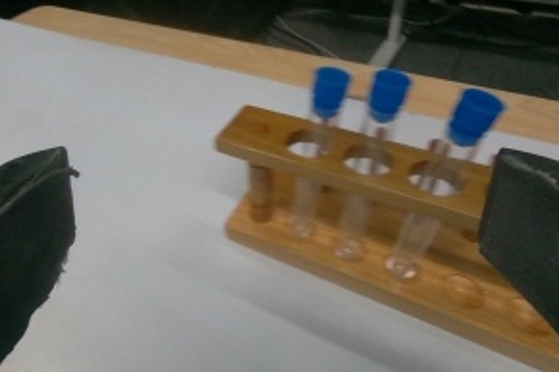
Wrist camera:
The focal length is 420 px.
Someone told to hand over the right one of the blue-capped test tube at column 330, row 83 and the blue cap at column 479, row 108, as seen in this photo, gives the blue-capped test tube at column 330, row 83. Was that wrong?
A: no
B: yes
B

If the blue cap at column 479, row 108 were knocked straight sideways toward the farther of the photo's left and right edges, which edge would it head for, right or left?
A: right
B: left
B

